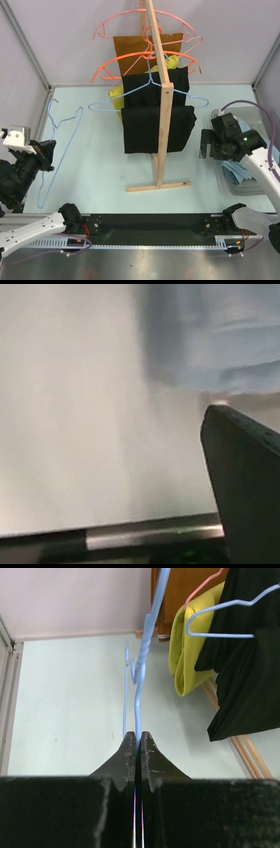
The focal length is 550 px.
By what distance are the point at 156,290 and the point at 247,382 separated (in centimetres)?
5.4

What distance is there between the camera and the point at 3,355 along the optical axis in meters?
0.31

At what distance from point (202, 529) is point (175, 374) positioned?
0.704ft

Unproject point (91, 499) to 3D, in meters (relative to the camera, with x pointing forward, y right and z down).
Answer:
(0.363, -0.032, 0.048)

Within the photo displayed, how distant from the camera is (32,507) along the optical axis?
36.1cm

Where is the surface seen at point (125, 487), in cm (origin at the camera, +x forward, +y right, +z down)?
(36.2, -1.1, 4.0)

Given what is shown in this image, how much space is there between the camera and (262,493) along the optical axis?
11.6 centimetres

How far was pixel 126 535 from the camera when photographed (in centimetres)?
38.0

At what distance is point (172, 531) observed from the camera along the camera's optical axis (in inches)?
15.04

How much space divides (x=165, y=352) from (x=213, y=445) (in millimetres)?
48

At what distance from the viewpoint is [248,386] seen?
217 mm

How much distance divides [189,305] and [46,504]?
0.22 metres

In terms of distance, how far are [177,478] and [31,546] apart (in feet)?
0.35

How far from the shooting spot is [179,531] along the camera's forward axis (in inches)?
15.06

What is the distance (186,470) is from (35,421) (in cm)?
10.1

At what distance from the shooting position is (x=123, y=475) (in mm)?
357

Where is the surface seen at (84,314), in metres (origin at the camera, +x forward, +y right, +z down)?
(0.305, -0.031, -0.062)

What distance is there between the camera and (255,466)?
0.12 metres
